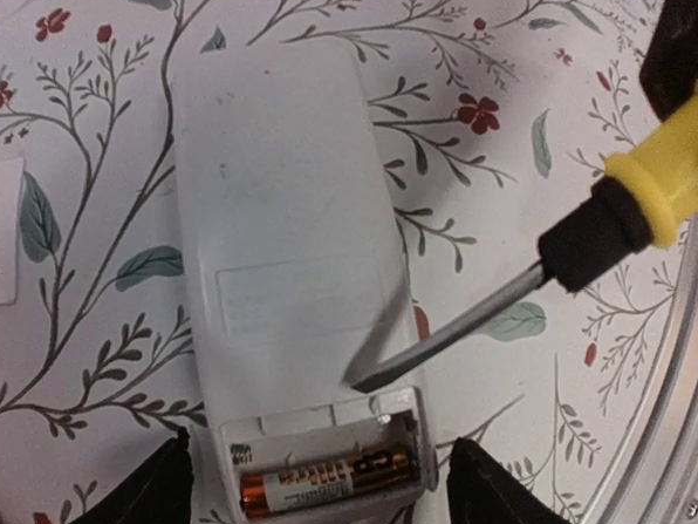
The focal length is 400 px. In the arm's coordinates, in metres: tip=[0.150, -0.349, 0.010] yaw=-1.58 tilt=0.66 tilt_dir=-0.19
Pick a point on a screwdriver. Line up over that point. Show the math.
Screwdriver: pixel (636, 209)
Going straight down, the gripper lands at: (321, 461)
Error right in the picture ≈ 0.042 m
Error up in the picture ≈ 0.049 m
Picture right, in the arm's axes = (cos(yaw), sin(yaw)) = (cos(-1.58), sin(-1.58)) = (-0.009, -1.000)
Picture up, in the arm's axes = (-sin(yaw), cos(yaw)) = (1.000, -0.009)
Move = error right × picture right + error up × picture up = 0.042 × (-0.009, -1.000) + 0.049 × (1.000, -0.009) = (0.049, -0.042) m
Goal = tip + move = (0.150, -0.349) + (0.049, -0.042) = (0.199, -0.391) m
Length of the move = √(0.049² + (-0.042)²) = 0.065 m
Lined up already (within 0.02 m)? 0.065 ≥ 0.02, so no
